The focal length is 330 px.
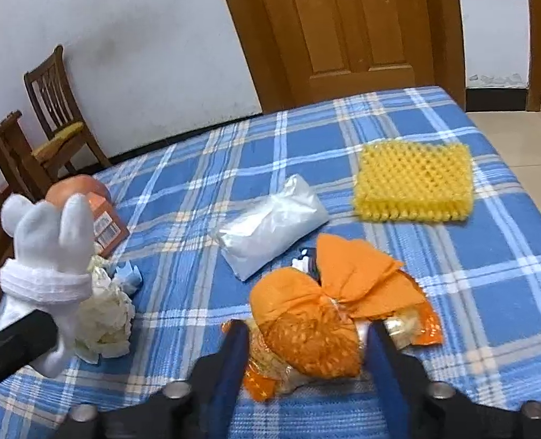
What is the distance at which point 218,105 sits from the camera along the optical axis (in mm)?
1573

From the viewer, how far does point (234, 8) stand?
122.2 cm

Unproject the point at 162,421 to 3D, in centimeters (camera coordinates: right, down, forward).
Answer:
(-2.7, 4.6, 6.4)

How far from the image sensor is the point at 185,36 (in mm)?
1338

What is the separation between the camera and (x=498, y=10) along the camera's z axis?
95.0 cm

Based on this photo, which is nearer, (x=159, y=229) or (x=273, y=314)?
(x=273, y=314)

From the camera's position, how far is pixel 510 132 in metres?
1.120

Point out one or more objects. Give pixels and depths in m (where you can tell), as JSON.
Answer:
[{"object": "orange snack wrapper", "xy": [422, 328], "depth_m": 0.129}, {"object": "yellow foam net", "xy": [414, 184]}, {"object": "clear plastic bag", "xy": [272, 224]}]

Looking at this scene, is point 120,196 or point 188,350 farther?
point 120,196

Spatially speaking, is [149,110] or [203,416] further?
[149,110]

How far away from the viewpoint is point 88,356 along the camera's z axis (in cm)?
18.6

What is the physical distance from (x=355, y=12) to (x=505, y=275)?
159.5 cm

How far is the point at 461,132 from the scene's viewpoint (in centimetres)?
25.0

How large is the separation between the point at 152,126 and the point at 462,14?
5.355 feet

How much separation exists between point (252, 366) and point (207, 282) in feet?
0.257

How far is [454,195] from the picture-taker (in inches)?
6.89

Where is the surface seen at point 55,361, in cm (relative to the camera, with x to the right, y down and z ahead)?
(-9.9, 6.0, 11.5)

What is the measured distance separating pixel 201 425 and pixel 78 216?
108 millimetres
